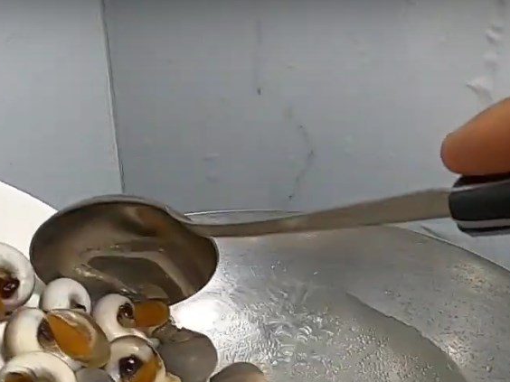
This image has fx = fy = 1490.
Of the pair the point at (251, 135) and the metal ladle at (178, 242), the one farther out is the point at (251, 135).
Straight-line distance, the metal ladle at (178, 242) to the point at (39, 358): 8.4 centimeters.
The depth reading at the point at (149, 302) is 64.8 centimeters.
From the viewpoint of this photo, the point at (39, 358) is 58.5 centimeters away.
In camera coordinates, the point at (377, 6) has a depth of 73.5 centimeters.
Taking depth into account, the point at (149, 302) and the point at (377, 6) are 20.5 centimeters apart.
